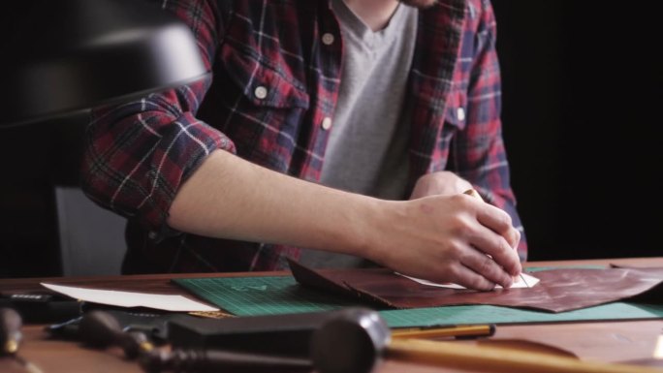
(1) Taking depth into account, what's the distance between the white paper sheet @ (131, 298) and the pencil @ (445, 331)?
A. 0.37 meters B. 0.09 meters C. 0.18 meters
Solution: A
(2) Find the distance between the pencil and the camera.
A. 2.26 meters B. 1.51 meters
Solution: B
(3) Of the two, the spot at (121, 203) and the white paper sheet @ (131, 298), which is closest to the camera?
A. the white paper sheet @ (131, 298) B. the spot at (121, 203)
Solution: A
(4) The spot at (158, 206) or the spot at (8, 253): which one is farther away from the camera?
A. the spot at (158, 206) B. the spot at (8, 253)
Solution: B
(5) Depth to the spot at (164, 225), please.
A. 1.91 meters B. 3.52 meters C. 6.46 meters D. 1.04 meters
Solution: A
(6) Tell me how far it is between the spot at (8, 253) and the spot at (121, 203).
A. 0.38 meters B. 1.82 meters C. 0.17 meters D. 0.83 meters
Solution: A
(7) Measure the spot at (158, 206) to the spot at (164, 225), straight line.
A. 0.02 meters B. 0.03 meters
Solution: B
